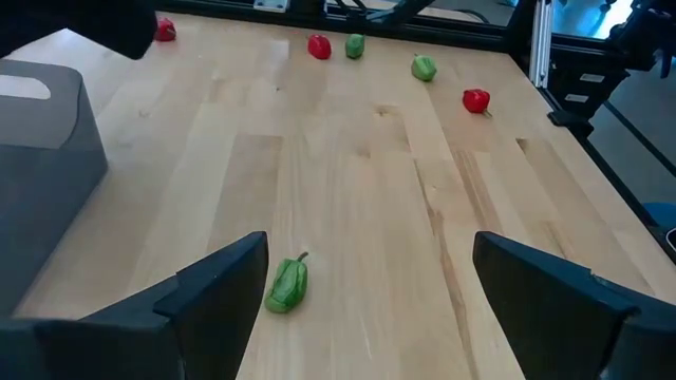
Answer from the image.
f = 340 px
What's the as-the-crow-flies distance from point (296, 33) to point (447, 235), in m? 0.408 meters.
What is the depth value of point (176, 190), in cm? 29.5 centimeters.
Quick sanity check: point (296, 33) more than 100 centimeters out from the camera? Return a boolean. False
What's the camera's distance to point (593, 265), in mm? 300 millimeters.
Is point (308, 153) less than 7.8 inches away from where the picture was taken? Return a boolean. False
